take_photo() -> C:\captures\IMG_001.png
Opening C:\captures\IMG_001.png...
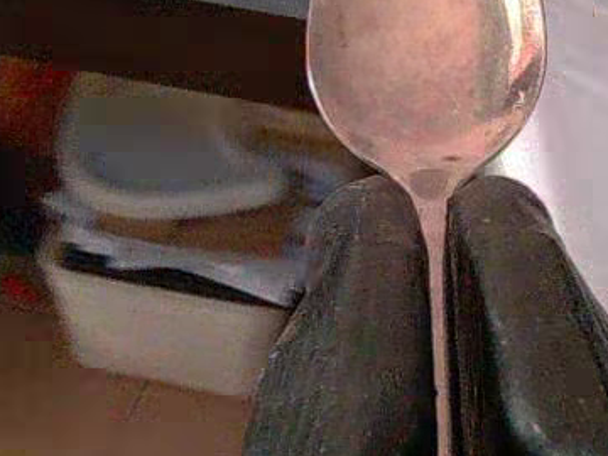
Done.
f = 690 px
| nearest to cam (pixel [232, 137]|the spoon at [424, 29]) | The spoon at [424, 29] |
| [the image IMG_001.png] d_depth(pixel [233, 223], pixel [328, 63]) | 0.761 metres |
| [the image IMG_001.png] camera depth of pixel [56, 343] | 1.009 metres |
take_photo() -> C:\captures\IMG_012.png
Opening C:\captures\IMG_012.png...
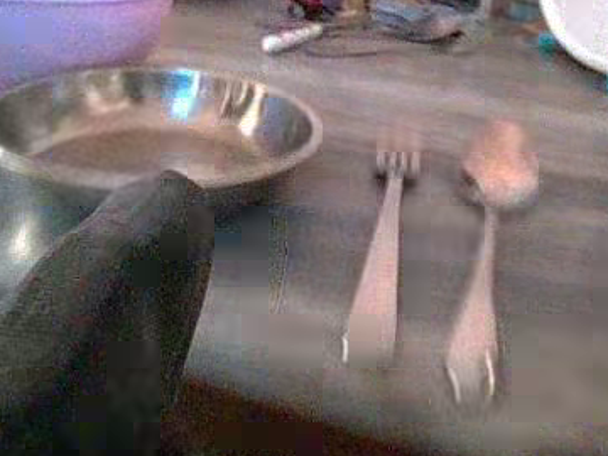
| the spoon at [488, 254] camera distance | 0.276 metres |
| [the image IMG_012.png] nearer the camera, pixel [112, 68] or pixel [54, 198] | Pixel [54, 198] |
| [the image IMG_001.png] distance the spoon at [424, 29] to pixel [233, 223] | 0.775 metres |
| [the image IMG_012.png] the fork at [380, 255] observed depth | 0.261 metres |
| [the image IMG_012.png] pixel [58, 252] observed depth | 0.077 metres |
